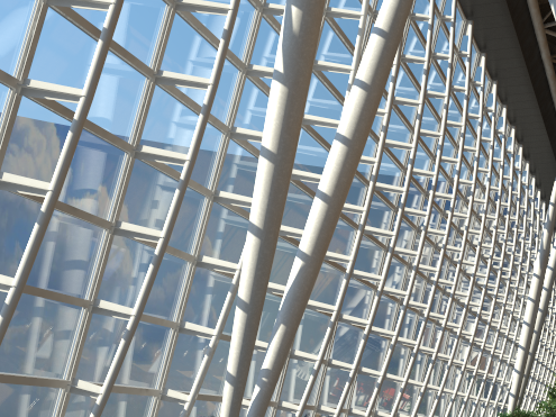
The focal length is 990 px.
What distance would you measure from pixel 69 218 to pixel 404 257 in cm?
1699

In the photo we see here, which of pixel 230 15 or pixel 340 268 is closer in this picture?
pixel 230 15

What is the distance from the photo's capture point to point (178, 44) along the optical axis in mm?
14923

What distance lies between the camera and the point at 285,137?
14.7 meters

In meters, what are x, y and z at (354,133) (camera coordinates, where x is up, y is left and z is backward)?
(1.33, -1.36, -17.49)

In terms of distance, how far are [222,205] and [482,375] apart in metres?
29.2

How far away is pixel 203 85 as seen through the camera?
14.1 metres

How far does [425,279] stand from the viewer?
31318mm

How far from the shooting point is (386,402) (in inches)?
1179

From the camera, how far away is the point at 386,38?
18.1 m

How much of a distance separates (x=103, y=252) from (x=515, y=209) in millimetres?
33986

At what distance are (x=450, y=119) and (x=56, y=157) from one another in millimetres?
20154

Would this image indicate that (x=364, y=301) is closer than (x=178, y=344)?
No

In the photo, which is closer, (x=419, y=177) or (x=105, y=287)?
(x=105, y=287)

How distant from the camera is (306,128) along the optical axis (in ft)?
65.7

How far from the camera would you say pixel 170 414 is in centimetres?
1679

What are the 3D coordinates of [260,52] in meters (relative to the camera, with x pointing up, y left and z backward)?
(2.72, 0.30, -17.51)

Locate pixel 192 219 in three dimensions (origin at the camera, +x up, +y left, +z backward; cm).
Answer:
(-19, 137, -1630)

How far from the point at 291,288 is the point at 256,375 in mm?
3957

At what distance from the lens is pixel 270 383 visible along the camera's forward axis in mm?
16154

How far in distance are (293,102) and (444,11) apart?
48.2ft

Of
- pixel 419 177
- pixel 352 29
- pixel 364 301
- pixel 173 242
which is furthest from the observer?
pixel 419 177

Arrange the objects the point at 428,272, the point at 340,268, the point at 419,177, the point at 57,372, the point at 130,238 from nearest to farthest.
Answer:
the point at 57,372 < the point at 130,238 < the point at 340,268 < the point at 419,177 < the point at 428,272
